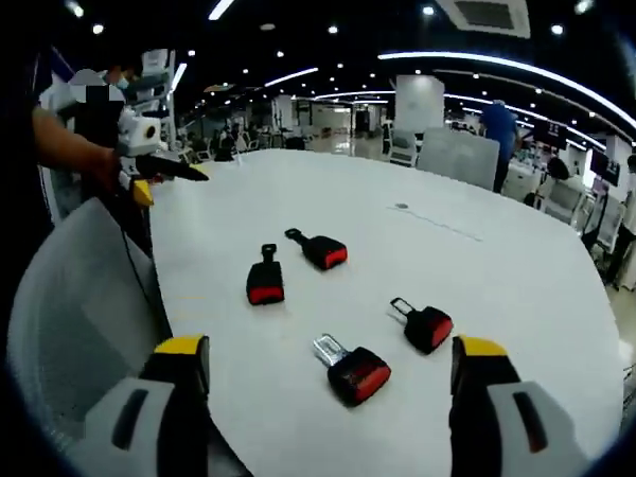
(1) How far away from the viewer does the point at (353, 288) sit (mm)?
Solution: 373 millimeters.
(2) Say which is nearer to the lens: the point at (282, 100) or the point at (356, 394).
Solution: The point at (356, 394).
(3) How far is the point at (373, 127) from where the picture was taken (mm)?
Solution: 5969 millimeters.
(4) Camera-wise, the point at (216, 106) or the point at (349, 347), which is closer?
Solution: The point at (349, 347).
